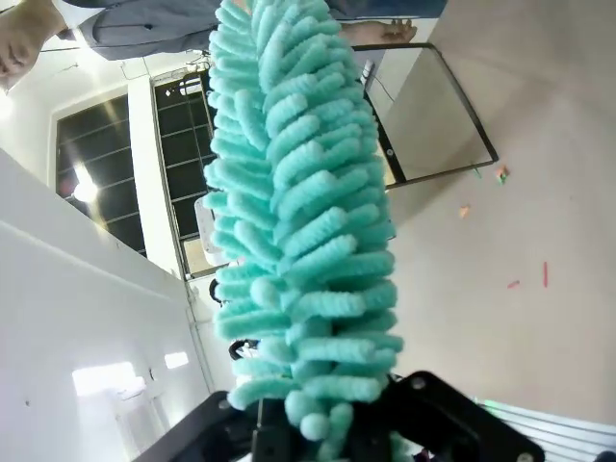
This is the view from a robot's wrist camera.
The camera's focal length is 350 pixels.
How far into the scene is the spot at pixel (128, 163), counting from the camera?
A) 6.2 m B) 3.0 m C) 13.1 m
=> A) 6.2 m
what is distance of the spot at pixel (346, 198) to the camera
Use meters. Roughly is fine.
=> 0.1 m
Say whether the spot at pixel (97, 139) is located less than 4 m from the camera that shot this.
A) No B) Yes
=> A) No
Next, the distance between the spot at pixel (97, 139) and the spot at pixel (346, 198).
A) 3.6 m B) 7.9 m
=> B) 7.9 m
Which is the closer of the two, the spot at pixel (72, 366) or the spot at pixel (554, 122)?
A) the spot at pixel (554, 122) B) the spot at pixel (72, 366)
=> A) the spot at pixel (554, 122)
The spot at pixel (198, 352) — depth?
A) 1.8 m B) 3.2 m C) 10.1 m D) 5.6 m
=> D) 5.6 m
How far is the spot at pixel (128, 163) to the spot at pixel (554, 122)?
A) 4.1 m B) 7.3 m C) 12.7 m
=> B) 7.3 m
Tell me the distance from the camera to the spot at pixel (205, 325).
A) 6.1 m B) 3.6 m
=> A) 6.1 m
